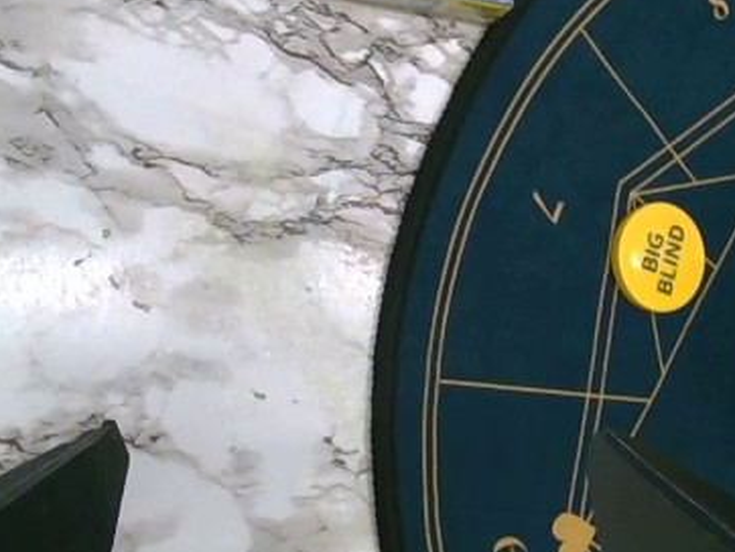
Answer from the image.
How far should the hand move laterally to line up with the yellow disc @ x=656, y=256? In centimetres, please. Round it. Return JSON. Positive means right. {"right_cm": 13}
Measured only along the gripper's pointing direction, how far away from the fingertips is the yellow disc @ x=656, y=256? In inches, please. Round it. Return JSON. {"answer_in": 7}
